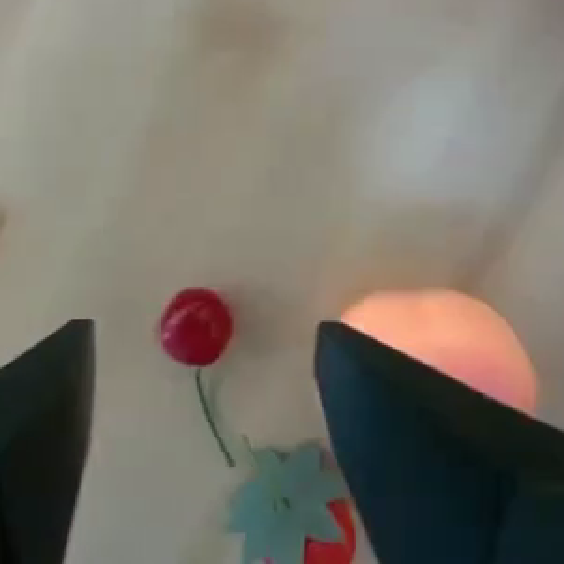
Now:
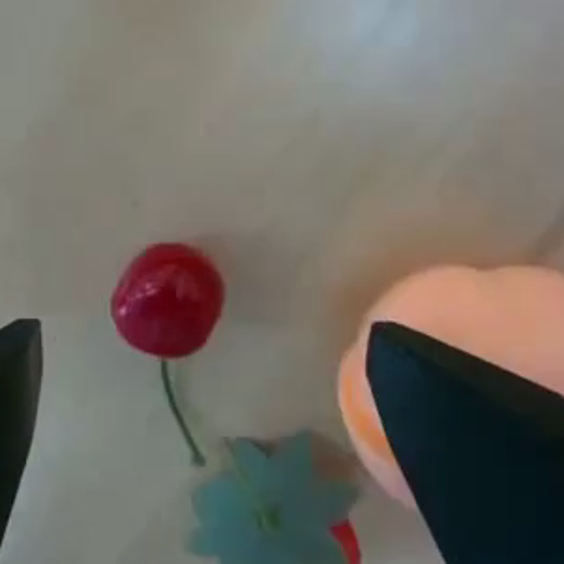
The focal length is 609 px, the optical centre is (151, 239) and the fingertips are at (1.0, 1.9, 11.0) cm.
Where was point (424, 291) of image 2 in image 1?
[371, 308]
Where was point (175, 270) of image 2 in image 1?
[197, 301]
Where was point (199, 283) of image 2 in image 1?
[214, 310]
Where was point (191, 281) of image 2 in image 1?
[208, 308]
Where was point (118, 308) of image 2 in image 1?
[162, 333]
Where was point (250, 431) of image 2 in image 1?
[268, 440]
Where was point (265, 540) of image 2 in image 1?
[279, 518]
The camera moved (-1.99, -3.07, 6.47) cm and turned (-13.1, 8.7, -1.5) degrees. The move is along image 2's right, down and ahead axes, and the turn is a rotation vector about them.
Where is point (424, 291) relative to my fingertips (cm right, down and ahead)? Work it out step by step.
Same point in image 1: (371, 308)
Lens distortion: small
Corrected for the turn = (371, 308) rotated by (13.1, -8.7, 1.5) degrees = (271, 172)
Shift in x = 271 − 424 = -153 px
Pixels from centre = 271 − 151 = 120 px
Depth = (focal length × move right − pixels from centre × move ahead) ÷ shift = (609 × (-1.99) − 120 × 6.47) ÷ (-153) = (-1211.91 − 776.4) ÷ (-153) = -1988.31 ÷ (-153) = 13.0 cm
Right of the camera = (x − centre x) × depth ÷ focal length = (424 − 151) × 13.0 ÷ 609 = 5.8 cm
Down from the camera = (y − centre y) × depth ÷ focal length = (291 − 239) × 13.0 ÷ 609 = 1.1 cm
Offset = (right, down, depth) − fingertips = (5.8, 1.1, 13.0) − (1.0, 1.9, 11.0) = (4.8, -0.8, 2.0) cm
Is that point where the fingertips would close? no
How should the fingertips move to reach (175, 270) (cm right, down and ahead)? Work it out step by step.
Same point in image 1: (197, 301)
Lens distortion: small
Corrected for the turn = (197, 301) rotated by (13.1, -8.7, 1.5) degrees = (104, 161)
Shift in y = 161 − 270 = -109 px
Pixels from centre = 161 − 239 = -78 px
Depth = (focal length × move down − pixels from centre × move ahead) ÷ shift = (609 × (-3.07) − (-78) × 6.47) ÷ (-109) = (-1869.63 − (-504.66)) ÷ (-109) = -1364.97 ÷ (-109) = 12.5 cm
Right of the camera = (x − centre x) × depth ÷ focal length = (175 − 151) × 12.5 ÷ 609 = 0.5 cm
Down from the camera = (y − centre y) × depth ÷ focal length = (270 − 239) × 12.5 ÷ 609 = 0.6 cm
Offset = (right, down, depth) − fingertips = (0.5, 0.6, 12.5) − (1.0, 1.9, 11.0) = (-0.5, -1.3, 1.5) cm
Is that point where the fingertips would close? no
